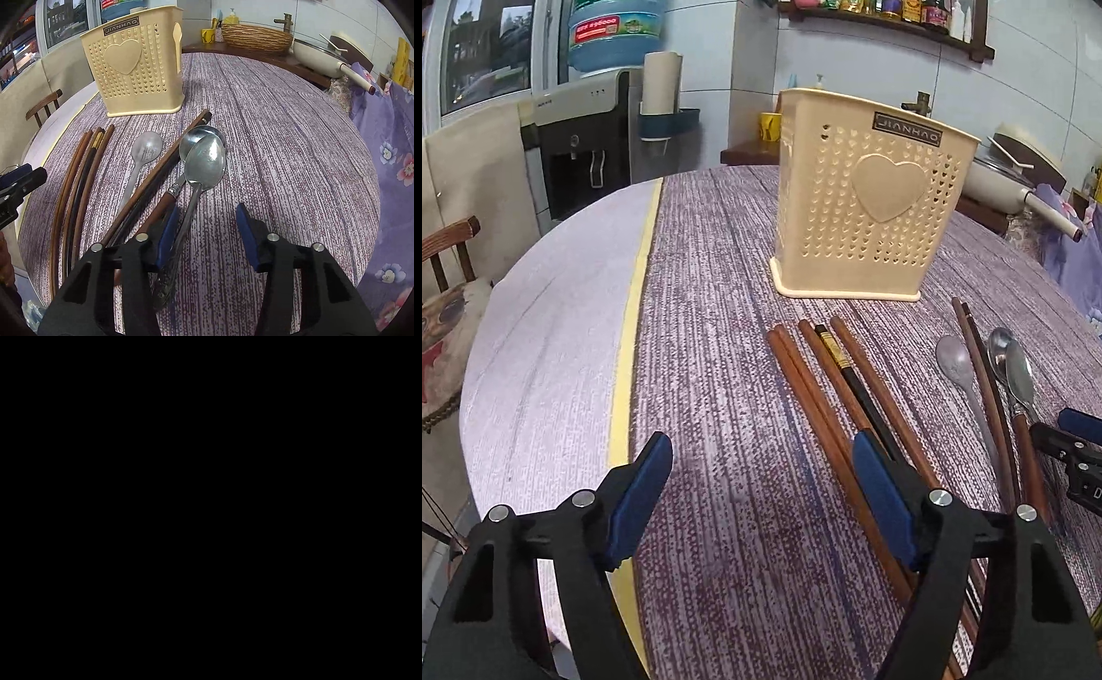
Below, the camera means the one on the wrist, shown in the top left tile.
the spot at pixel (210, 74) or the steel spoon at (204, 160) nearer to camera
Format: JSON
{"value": "steel spoon at (204, 160)"}

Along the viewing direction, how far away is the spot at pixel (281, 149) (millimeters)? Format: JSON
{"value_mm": 174}

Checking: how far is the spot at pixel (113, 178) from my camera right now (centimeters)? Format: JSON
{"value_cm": 14.7}

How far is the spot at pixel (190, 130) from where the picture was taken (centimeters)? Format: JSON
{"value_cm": 15.9}

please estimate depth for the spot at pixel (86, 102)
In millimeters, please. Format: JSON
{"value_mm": 279}

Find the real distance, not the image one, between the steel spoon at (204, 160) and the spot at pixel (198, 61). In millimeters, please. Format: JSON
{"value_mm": 419}

